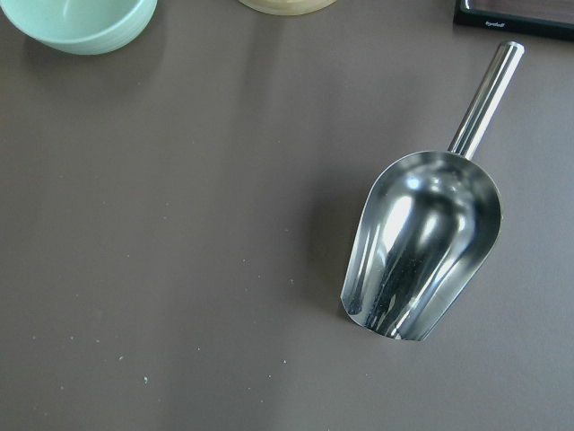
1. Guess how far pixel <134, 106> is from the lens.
approximately 37.3 centimeters
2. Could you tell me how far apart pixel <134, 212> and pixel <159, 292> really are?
approximately 7.2 centimeters
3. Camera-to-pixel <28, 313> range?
approximately 34.7 centimeters
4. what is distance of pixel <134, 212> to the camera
approximately 35.7 centimeters
